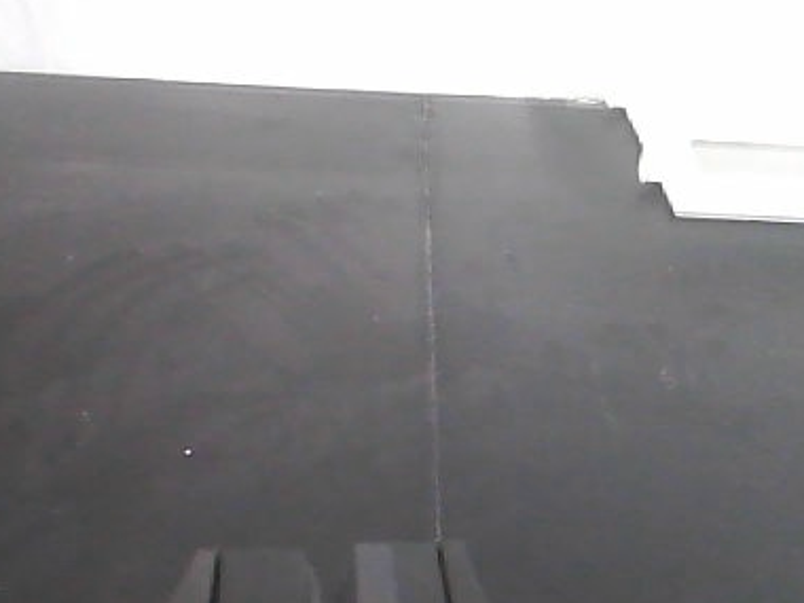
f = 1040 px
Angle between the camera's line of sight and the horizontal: 29°
